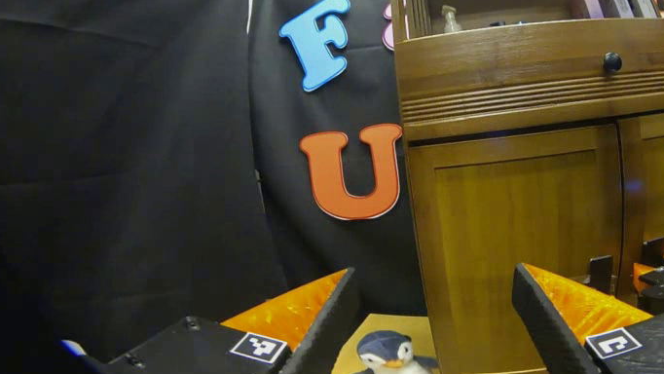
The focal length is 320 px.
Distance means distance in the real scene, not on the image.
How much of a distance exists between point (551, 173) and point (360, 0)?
0.853 metres

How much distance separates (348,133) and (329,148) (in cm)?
7.1

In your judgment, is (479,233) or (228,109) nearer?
(479,233)

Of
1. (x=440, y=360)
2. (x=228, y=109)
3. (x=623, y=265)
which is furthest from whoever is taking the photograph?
(x=228, y=109)

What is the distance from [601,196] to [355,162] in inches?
25.89

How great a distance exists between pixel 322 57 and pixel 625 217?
34.87 inches

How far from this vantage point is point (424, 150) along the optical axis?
1.151 ft

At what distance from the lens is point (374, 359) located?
45.9 centimetres

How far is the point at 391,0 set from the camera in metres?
0.361

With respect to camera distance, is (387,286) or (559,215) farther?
(387,286)

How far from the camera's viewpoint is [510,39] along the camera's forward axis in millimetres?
283

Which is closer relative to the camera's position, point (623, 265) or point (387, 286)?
point (623, 265)

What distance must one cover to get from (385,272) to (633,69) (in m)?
0.846

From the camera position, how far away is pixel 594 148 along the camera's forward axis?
0.264 meters

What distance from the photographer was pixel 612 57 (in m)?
0.217

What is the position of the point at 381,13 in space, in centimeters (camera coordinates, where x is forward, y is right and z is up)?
(79.9, 11.4, 59.0)

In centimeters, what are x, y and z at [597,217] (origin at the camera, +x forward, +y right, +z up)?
(28.1, 31.6, -6.2)

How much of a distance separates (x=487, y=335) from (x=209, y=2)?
113.8 cm

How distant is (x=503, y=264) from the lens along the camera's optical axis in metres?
0.348

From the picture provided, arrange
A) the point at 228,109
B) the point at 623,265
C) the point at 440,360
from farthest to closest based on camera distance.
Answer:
the point at 228,109, the point at 440,360, the point at 623,265

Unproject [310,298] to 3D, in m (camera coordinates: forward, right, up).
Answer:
(0.129, -0.013, -0.055)

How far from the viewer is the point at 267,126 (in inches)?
36.67

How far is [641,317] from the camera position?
5.8cm
